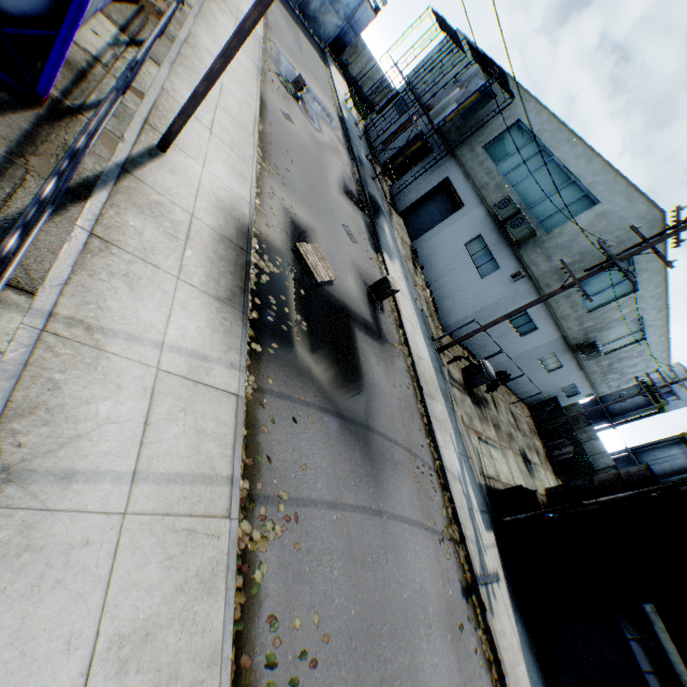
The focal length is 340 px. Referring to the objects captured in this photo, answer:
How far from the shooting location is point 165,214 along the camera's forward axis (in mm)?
6418

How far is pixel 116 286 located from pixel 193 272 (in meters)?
1.50

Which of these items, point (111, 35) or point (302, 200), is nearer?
point (111, 35)

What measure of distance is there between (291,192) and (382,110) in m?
24.5

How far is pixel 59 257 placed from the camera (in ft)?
14.8

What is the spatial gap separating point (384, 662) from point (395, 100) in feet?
124

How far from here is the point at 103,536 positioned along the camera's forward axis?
354 centimetres

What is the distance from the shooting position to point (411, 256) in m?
21.5

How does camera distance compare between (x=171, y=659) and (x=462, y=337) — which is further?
(x=462, y=337)

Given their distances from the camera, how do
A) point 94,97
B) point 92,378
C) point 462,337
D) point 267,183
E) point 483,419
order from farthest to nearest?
point 483,419 → point 462,337 → point 267,183 → point 94,97 → point 92,378

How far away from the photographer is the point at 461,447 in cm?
1271

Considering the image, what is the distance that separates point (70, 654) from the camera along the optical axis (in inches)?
118

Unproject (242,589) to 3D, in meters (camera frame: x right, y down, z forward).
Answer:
(-1.34, 3.25, 4.54)

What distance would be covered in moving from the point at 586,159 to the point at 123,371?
2128 cm

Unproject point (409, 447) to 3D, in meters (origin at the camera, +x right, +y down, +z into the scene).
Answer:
(1.93, 3.03, 10.03)

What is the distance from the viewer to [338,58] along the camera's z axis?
36.4 metres

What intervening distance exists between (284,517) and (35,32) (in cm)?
791

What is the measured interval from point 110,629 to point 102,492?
4.13 ft

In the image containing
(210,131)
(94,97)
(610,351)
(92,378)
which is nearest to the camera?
(92,378)

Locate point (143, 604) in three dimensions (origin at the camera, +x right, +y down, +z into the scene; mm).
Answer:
(-2060, 2690, 3535)

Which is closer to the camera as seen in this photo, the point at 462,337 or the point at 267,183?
the point at 267,183

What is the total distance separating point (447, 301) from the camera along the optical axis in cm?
1905

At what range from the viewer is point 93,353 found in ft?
14.1
